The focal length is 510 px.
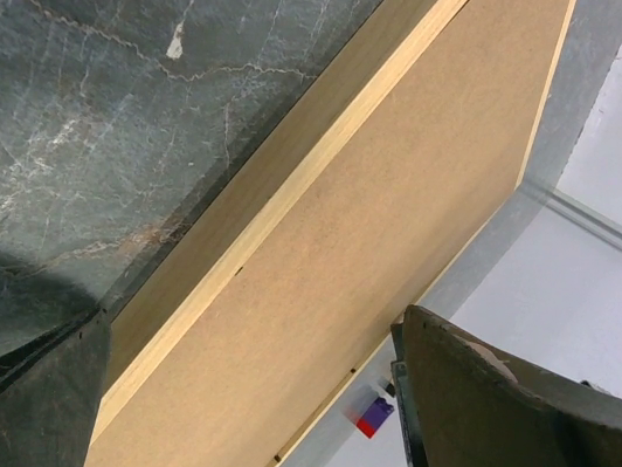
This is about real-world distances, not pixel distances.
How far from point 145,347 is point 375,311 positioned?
269 mm

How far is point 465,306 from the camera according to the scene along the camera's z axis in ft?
3.118

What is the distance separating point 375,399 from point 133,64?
31.47 inches

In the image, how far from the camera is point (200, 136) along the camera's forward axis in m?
0.135

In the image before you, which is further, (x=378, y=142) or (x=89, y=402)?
(x=378, y=142)

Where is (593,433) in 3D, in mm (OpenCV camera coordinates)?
(35, 25, 66)

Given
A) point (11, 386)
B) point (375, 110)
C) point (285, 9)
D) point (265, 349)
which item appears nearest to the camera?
point (11, 386)

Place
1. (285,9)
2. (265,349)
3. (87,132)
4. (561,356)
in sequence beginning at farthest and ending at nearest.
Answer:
(561,356), (265,349), (285,9), (87,132)

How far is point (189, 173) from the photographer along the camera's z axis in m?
0.140

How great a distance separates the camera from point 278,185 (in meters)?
0.156

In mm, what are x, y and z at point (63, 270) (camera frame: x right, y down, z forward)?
(-64, 10, 124)

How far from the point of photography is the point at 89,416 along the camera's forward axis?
0.122 metres

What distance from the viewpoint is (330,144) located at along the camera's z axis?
16.5 centimetres

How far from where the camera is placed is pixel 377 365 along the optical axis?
61.6 cm

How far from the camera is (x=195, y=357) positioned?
0.641 feet

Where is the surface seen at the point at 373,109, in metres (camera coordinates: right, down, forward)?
(0.021, -0.042, 0.177)

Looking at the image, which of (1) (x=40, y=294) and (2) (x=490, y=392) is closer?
(2) (x=490, y=392)

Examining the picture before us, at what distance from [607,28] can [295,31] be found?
39.1 cm

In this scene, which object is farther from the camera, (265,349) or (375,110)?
(265,349)

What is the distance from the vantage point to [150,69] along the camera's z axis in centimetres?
10.9

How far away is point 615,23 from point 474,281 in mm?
481

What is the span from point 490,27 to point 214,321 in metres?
0.171

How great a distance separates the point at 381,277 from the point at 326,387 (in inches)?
5.92
